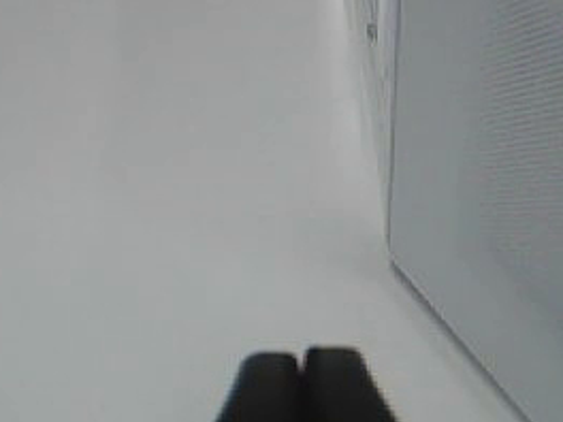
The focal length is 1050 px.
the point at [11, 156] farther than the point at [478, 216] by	159mm
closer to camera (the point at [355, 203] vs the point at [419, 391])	The point at [419, 391]
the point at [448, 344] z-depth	458mm
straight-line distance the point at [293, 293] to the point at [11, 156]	172mm
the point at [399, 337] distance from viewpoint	461mm
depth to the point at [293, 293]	481mm
